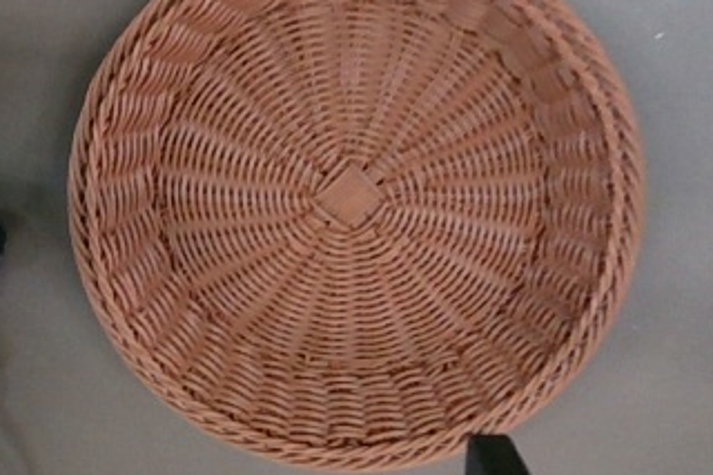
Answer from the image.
> Would the gripper have to move left or right to meet the basket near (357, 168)?
right
> Compute the distance along the gripper's forward axis from the finger tips to the basket. Roughly is fine.
32 centimetres
